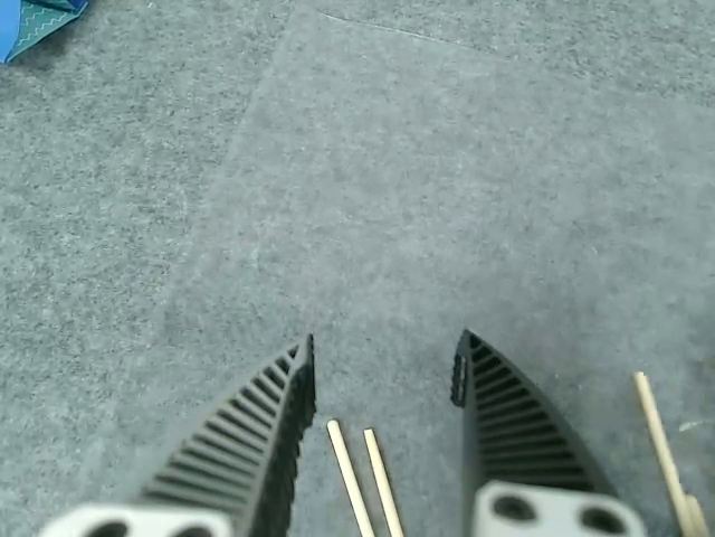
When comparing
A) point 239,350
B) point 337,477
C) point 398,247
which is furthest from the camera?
point 398,247

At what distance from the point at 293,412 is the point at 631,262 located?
10.41 inches

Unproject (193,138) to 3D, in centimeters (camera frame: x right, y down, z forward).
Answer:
(-10.4, -8.4, 32.6)

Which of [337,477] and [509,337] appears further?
[509,337]

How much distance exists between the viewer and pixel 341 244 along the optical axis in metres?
0.300

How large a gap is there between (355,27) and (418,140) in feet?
0.335

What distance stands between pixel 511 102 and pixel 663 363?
185 mm

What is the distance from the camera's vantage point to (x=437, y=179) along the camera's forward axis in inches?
12.44

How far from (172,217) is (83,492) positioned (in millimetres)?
154

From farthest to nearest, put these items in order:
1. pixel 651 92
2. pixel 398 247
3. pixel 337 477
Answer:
pixel 651 92, pixel 398 247, pixel 337 477

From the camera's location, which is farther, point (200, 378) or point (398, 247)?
point (398, 247)

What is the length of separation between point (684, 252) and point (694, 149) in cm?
7.6

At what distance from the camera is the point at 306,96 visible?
33.7 cm

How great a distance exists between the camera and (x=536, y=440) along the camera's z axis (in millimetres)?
88

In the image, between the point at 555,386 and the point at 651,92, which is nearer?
the point at 555,386

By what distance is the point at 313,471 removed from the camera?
0.257m

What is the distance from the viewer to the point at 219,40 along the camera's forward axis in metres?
0.354

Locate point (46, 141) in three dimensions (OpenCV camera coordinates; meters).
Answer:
(-0.197, -0.081, 0.324)

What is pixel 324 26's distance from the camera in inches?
14.14

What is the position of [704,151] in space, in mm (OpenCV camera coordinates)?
(225, -75, 326)

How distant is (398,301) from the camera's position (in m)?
0.288

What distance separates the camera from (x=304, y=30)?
0.357 m

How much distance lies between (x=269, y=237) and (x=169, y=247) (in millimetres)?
59
